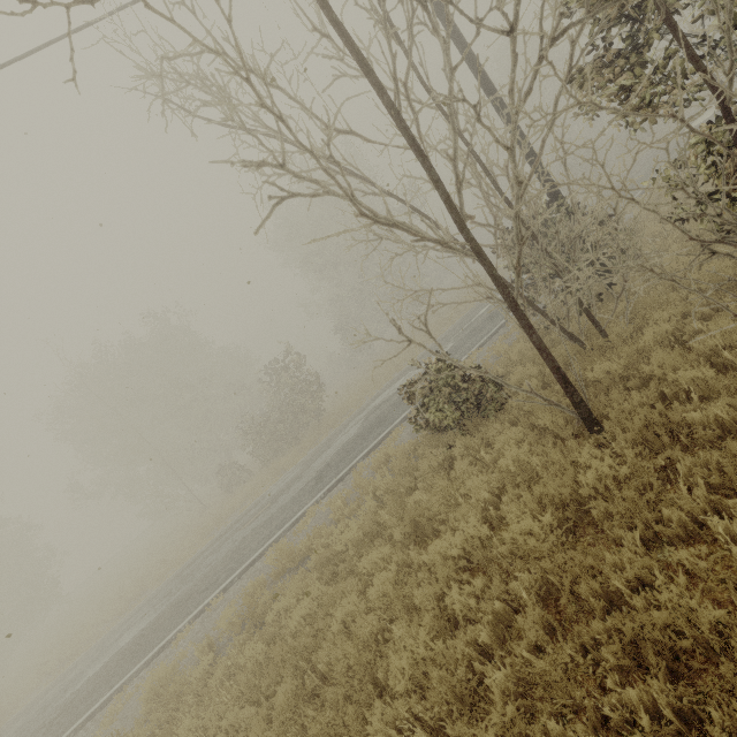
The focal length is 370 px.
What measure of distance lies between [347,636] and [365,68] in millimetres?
7906

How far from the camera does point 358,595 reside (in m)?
6.16

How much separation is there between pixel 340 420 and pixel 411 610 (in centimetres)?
1672

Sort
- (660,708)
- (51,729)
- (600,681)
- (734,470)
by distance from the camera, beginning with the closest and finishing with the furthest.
(660,708), (600,681), (734,470), (51,729)

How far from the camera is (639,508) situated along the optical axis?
404 centimetres

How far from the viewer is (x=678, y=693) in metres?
2.66

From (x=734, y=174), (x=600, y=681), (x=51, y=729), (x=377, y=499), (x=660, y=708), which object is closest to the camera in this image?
(x=660, y=708)

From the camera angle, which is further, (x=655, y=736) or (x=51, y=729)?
(x=51, y=729)

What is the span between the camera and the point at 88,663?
43.0 feet

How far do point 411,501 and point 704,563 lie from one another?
4669mm

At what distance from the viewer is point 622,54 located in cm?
470

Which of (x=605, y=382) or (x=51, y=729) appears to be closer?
(x=605, y=382)

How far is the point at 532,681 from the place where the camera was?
341 centimetres

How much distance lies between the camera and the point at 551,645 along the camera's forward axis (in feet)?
11.1

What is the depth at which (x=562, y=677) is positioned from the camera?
127 inches

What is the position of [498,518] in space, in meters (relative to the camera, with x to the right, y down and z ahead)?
(2.07, 2.40, 5.88)

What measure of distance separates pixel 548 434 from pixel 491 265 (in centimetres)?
328

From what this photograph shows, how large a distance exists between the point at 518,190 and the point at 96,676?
16962 mm

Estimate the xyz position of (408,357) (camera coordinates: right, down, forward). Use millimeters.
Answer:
(2599, -716, 24109)

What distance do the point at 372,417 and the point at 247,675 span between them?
33.6 feet

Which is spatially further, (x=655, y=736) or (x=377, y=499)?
(x=377, y=499)
